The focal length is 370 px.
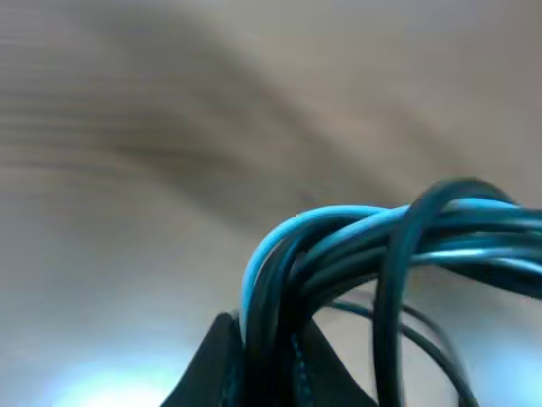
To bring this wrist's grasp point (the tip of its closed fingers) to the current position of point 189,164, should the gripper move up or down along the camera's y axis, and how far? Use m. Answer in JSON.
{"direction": "up", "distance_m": 0.064}

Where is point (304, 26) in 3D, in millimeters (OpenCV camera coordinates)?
(31, -164, 340)

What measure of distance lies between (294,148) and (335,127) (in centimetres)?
4.9

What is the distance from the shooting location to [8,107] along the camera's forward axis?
0.241 metres

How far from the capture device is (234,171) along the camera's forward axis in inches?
11.53

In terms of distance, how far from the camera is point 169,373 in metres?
0.252

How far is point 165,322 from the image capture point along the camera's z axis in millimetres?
256

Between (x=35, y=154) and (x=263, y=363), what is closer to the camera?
(x=263, y=363)

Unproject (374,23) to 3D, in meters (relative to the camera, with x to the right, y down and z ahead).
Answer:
(0.105, -0.183, 0.373)

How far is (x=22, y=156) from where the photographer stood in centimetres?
23.9

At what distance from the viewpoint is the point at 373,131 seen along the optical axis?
35.1cm

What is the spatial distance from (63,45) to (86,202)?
116 millimetres

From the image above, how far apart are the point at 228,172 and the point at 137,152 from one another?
0.230 ft

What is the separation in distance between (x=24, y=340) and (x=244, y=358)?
0.702 ft

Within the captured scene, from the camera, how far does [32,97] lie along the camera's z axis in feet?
0.810

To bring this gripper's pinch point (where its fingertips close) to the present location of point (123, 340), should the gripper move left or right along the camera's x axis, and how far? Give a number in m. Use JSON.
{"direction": "left", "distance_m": 0.097}

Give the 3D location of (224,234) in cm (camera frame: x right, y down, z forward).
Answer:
(-3.6, 2.4, 28.2)

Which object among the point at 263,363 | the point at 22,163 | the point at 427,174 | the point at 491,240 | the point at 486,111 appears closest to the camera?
the point at 263,363

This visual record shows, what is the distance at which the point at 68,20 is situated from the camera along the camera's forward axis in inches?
10.38

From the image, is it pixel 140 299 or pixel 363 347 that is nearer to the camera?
pixel 140 299

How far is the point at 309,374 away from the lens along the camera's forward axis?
0.211 ft

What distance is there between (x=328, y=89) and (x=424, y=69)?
0.410ft

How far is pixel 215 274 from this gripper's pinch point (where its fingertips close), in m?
0.185

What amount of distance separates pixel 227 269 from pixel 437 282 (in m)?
0.206

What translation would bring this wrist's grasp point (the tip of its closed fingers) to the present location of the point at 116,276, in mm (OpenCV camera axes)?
(-104, 16, 154)

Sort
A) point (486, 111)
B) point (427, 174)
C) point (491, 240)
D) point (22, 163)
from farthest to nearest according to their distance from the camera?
point (486, 111), point (427, 174), point (22, 163), point (491, 240)

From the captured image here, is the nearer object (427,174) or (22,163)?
(22,163)
